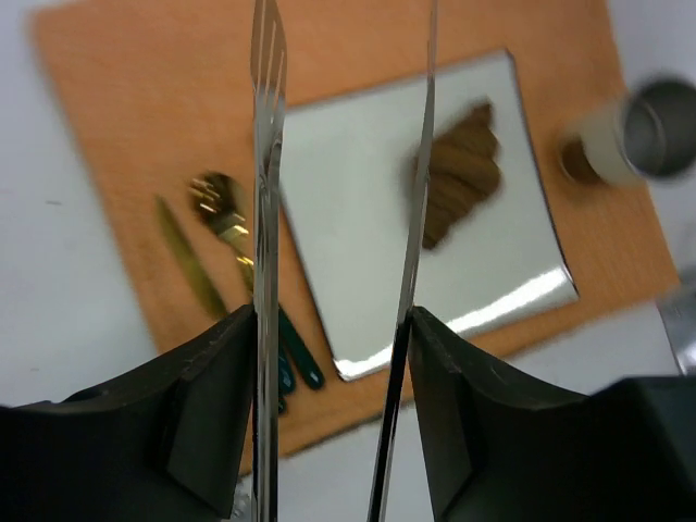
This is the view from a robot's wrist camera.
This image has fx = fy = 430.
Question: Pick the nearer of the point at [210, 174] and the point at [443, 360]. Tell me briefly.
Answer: the point at [443, 360]

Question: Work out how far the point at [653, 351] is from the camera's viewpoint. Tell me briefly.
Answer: The point at [653, 351] sits about 40.2 centimeters away.

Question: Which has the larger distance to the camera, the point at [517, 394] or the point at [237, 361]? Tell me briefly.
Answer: The point at [237, 361] is farther.

